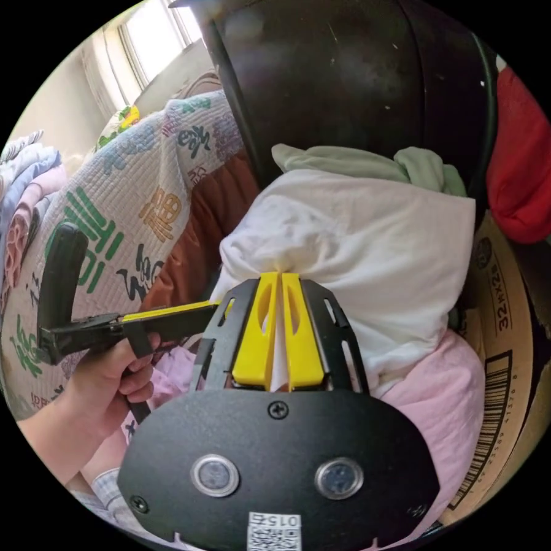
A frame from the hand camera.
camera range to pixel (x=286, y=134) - 0.473m
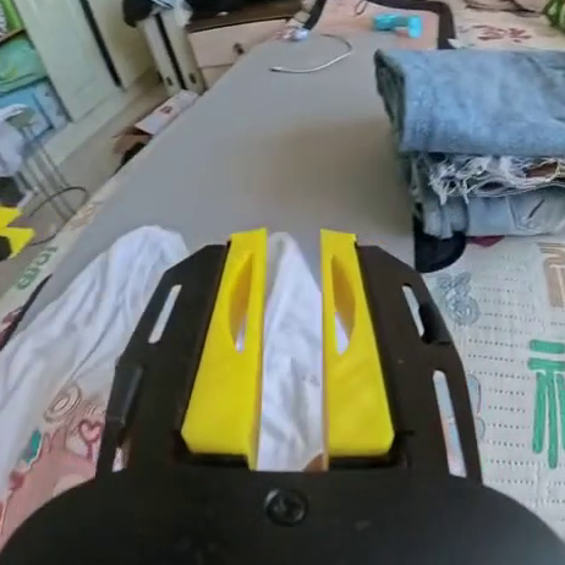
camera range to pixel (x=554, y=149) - 0.269m
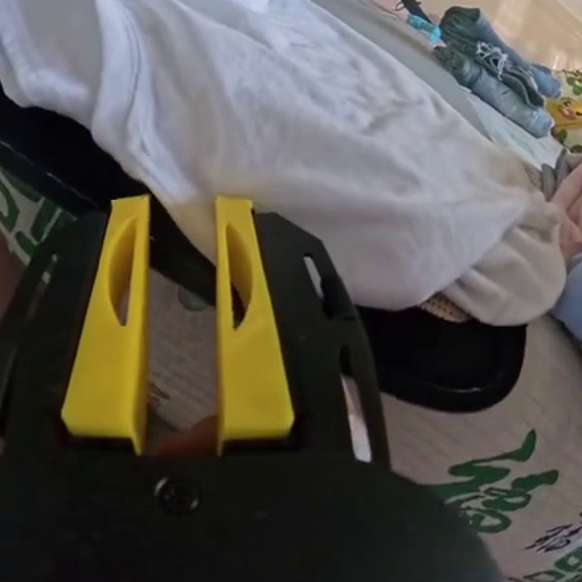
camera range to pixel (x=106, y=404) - 0.062m
